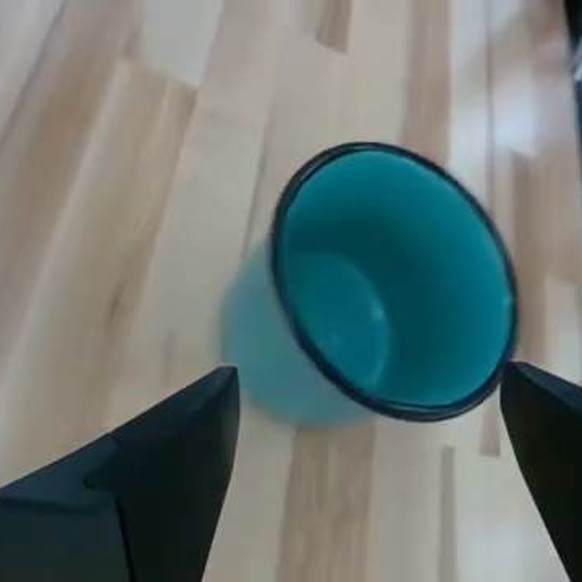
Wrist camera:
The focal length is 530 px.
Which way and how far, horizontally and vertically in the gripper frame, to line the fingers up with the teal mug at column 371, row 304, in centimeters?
right: 1.8 centimeters / down: 5.0 centimeters
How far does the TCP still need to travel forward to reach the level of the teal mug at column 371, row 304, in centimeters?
18.1 centimeters
